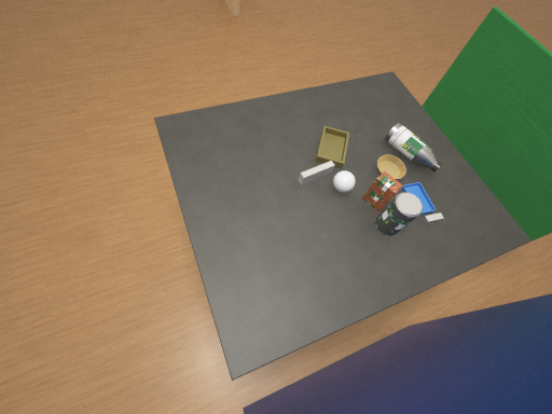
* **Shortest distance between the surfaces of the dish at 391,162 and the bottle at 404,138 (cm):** 2.8
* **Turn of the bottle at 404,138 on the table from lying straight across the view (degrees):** 48
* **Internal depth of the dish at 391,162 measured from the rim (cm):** 1.8
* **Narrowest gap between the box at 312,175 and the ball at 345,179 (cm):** 2.4
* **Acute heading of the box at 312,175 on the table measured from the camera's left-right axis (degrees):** 29
